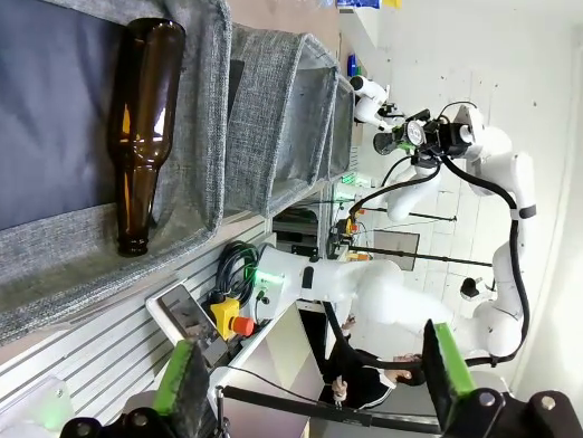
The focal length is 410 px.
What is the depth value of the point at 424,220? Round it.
3.39 meters.
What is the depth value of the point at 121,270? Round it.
0.25 meters.
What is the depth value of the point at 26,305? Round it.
0.18 meters.
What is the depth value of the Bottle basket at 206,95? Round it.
0.35 meters.
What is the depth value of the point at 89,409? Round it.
0.48 meters.
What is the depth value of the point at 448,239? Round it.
3.38 meters.
